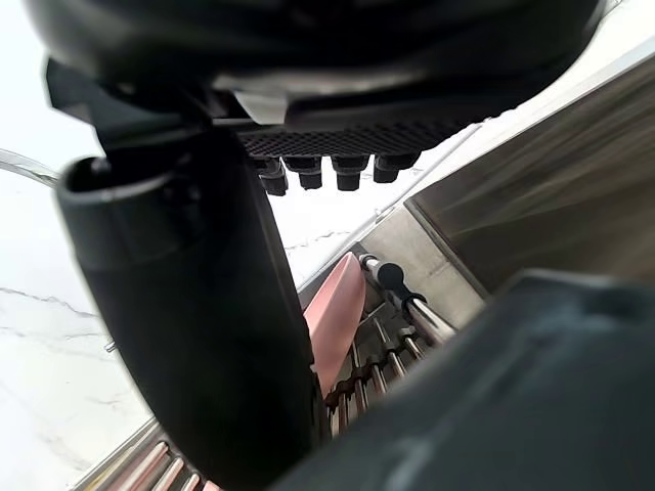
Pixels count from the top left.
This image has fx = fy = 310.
- the point at (550, 207) or the point at (454, 407) farther away: the point at (550, 207)
- the point at (585, 348) to the point at (550, 207) straight line: 17 cm
- the point at (400, 402) / the point at (468, 323) distance: 3 cm
- the point at (368, 132) camera range: 6 cm
- the point at (495, 354) camera depth: 7 cm
